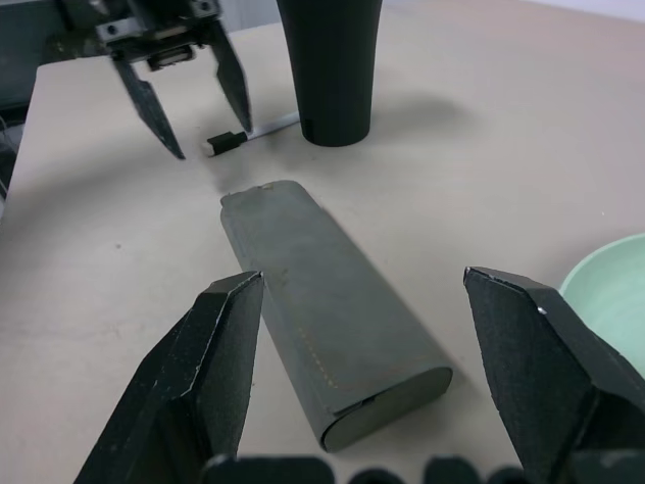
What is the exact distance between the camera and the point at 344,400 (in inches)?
5.30

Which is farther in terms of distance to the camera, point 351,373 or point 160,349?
point 351,373

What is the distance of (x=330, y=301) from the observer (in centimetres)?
17.3

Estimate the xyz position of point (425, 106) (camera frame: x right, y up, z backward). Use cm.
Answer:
(9.4, 12.4, -36.7)

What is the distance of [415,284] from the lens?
0.697ft

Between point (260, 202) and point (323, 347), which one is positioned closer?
point (323, 347)

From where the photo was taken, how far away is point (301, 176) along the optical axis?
29.7 centimetres

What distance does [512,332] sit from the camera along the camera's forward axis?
0.08m

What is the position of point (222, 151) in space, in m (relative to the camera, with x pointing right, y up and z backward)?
(-0.082, 0.074, -0.329)

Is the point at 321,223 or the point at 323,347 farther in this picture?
the point at 321,223

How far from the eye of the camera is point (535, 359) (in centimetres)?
7.1

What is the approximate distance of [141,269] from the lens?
0.24 meters

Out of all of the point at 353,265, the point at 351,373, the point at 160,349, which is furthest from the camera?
the point at 353,265

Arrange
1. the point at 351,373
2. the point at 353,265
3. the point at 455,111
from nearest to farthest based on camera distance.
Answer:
the point at 351,373 < the point at 353,265 < the point at 455,111

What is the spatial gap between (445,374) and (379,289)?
0.04 meters

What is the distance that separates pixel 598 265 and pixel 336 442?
0.14 meters

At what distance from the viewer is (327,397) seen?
13.6 centimetres

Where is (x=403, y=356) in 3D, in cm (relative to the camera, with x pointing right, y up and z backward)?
(3.0, -4.2, -14.8)

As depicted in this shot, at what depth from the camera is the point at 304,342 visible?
15.6cm

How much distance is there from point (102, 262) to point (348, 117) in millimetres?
201

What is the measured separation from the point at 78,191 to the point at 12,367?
0.16m

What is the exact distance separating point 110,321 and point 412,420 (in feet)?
0.52

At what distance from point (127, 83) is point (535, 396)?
0.913ft
